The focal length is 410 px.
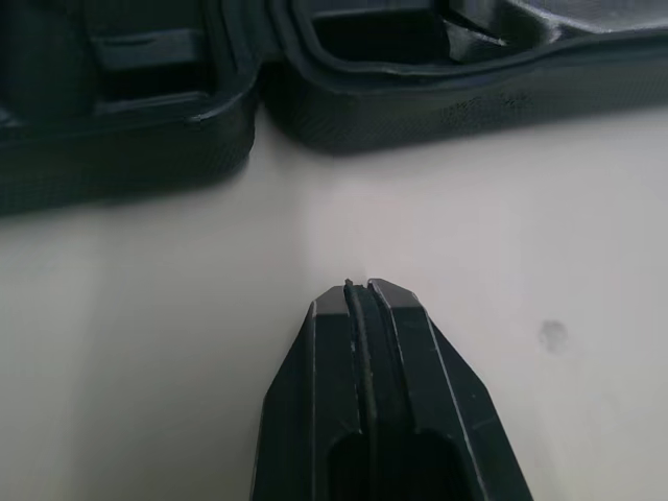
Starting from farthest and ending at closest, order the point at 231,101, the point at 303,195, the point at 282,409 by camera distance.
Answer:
the point at 303,195
the point at 231,101
the point at 282,409

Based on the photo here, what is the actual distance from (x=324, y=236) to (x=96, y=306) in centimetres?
5.4

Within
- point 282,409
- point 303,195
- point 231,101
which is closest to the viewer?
point 282,409

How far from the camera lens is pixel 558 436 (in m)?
0.094

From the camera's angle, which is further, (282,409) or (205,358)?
(205,358)

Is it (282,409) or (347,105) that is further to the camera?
(347,105)

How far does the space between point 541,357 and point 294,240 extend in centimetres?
6.8

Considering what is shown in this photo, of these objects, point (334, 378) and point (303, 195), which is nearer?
point (334, 378)

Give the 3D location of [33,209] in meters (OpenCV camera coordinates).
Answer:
(-0.067, -0.009, 0.090)

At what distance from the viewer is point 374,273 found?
100 millimetres

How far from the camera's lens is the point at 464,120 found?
4.32 inches

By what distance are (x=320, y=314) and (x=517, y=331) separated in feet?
0.188

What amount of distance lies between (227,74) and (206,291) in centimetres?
4.8

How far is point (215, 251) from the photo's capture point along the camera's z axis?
9.8 cm

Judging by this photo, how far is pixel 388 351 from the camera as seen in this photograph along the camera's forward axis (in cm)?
6.7

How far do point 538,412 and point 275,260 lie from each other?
7.2 cm

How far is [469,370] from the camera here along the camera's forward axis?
65mm

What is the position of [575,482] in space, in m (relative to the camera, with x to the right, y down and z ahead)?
(0.054, 0.052, 0.090)

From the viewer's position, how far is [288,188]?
4.15 inches

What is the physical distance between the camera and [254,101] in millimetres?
91

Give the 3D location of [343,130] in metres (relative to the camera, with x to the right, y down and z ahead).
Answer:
(0.002, -0.030, 0.101)

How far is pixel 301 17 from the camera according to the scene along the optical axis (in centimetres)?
9.6

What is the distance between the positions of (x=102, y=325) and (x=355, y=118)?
0.073 meters
